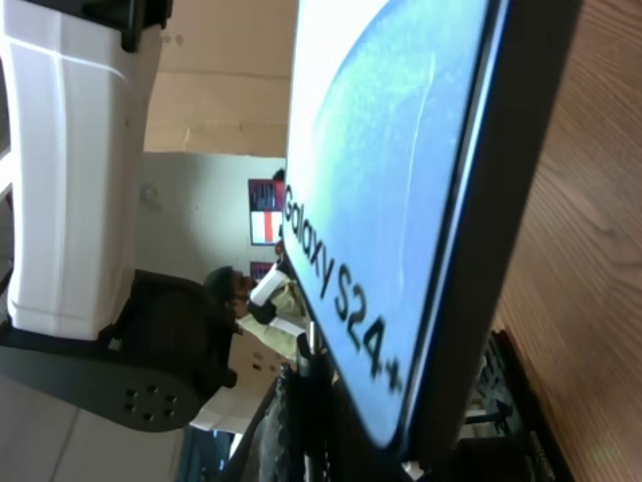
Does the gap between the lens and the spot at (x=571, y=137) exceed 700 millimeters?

No.

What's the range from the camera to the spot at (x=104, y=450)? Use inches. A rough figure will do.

158 inches or so.

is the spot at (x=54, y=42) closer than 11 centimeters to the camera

No.

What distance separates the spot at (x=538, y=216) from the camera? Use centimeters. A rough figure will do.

I'd say 46 centimeters.

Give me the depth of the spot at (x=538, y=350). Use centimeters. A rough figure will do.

46 centimeters from the camera.

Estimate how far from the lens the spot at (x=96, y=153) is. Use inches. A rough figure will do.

Roughly 8 inches.

